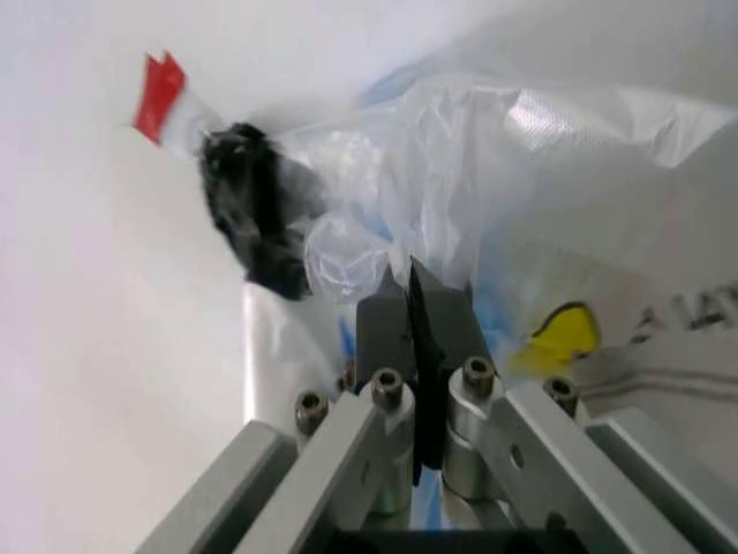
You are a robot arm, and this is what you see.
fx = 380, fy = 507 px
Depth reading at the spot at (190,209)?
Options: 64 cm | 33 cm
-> 33 cm
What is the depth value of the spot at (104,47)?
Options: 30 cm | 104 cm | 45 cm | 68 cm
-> 30 cm
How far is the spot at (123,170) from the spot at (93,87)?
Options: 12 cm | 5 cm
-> 5 cm
